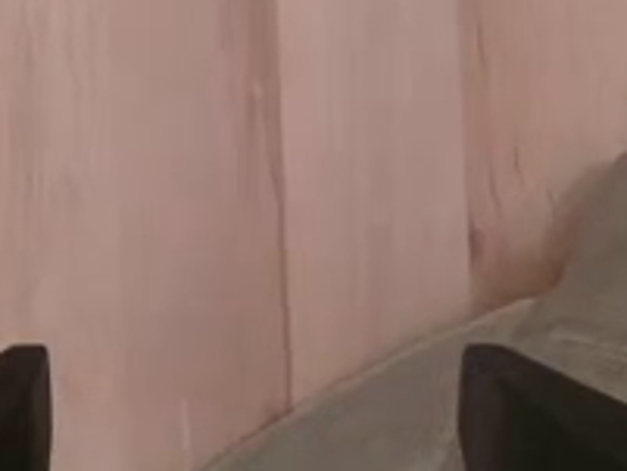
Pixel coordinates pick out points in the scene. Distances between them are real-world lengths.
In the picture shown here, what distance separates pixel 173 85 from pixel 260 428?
3.63 inches

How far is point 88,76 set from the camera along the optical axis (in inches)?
10.33

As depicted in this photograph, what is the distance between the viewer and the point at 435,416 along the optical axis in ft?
0.795

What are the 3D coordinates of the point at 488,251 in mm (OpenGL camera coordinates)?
(43, -4, -267)

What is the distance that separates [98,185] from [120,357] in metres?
0.045

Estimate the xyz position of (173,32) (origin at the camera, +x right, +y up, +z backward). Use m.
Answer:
(-0.038, 0.054, -0.264)

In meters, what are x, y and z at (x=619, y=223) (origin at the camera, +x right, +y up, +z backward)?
(0.069, 0.003, -0.243)

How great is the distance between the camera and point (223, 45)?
0.264 meters

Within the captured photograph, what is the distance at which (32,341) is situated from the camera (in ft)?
0.852

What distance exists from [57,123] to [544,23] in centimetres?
12.9

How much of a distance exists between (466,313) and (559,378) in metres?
0.166

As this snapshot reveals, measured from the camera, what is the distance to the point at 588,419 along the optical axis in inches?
3.54

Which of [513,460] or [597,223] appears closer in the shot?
[513,460]

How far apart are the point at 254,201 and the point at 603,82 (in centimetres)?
9.4

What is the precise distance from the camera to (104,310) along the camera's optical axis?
261 mm

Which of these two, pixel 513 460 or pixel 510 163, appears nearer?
pixel 513 460

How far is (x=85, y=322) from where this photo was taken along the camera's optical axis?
261 mm

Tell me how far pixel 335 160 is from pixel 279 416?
0.222 feet

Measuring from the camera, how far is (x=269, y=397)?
0.263 meters

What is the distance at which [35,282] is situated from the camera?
26.0 centimetres
